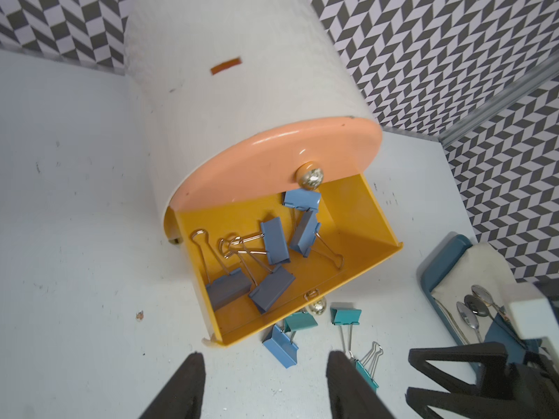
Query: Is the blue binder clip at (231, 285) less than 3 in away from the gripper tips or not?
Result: no
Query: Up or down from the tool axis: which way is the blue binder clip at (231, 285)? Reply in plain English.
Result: For pointing at the blue binder clip at (231, 285), the required vertical shift in the end effector's frame is down.
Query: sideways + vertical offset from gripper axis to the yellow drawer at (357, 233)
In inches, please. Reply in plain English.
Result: The sideways and vertical offset from the gripper's axis to the yellow drawer at (357, 233) is 5.3 in right and 2.4 in down.
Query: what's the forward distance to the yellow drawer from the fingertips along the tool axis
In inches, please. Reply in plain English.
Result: The forward distance from the fingertips along the gripper's pointing direction to the yellow drawer is 8.2 in.
